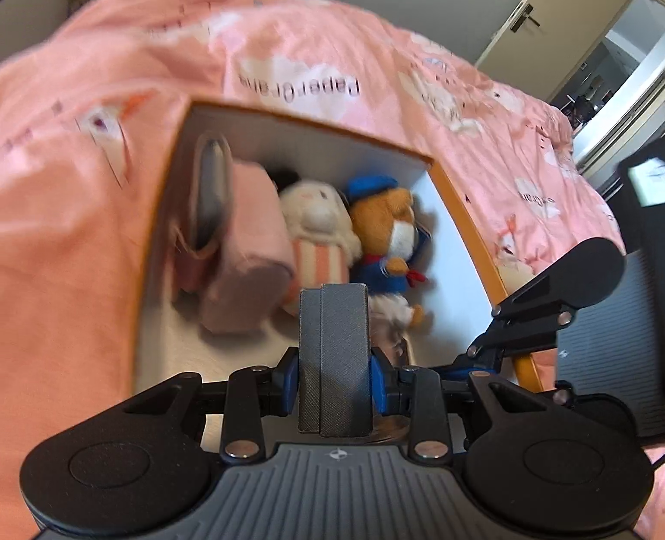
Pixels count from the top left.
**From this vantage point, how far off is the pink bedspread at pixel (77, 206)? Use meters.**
About 0.167 m from the camera.

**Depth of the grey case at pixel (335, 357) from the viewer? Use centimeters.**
Depth: 13.7 cm.

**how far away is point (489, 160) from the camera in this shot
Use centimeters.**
55.2 cm from the camera.

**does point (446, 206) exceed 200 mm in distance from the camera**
yep

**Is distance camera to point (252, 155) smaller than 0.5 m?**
yep

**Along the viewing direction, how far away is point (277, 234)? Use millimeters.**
It's about 185 mm away.

